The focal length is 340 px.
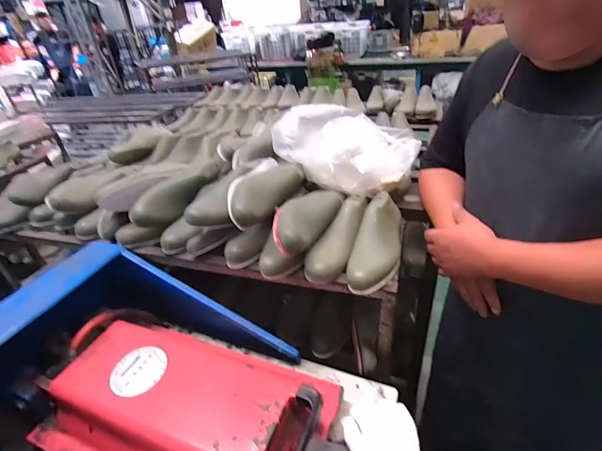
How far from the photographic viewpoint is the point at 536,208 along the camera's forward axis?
55.4 centimetres

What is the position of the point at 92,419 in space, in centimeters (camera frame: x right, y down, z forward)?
(-36.0, 33.5, 60.2)

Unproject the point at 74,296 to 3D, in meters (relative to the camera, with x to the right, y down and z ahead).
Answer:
(-0.474, 0.148, 0.726)

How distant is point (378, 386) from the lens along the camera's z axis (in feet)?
2.29

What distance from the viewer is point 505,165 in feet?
1.95

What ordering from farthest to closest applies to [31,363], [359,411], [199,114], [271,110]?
[199,114]
[271,110]
[31,363]
[359,411]

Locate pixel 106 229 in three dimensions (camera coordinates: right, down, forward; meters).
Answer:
(-0.468, 0.009, 0.830)

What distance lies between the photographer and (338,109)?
857 millimetres

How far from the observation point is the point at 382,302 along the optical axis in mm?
661

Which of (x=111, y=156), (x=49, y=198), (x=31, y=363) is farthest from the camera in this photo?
(x=111, y=156)

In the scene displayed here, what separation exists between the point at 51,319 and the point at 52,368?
0.303 feet

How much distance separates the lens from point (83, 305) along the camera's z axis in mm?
744

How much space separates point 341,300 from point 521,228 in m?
0.41

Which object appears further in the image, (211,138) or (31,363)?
(211,138)

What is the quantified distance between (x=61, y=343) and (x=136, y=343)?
0.17 m

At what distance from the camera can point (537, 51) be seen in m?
0.53

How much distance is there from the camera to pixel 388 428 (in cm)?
55.3

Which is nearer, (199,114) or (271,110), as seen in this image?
(271,110)

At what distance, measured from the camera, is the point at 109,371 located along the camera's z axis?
62.8 cm

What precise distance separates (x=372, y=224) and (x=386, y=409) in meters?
0.34

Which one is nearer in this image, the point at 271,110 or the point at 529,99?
the point at 529,99

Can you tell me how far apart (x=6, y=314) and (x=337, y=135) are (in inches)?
29.88

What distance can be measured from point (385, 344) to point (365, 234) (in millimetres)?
236
